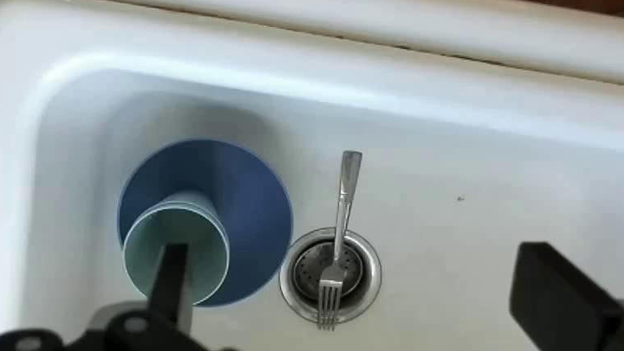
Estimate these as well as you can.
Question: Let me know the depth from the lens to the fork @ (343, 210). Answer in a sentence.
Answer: I'd estimate 25.8 in.

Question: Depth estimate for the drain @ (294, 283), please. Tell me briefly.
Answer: 26.6 in.

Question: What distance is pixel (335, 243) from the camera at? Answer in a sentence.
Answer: Pixel (335, 243) sits about 26.2 in away.

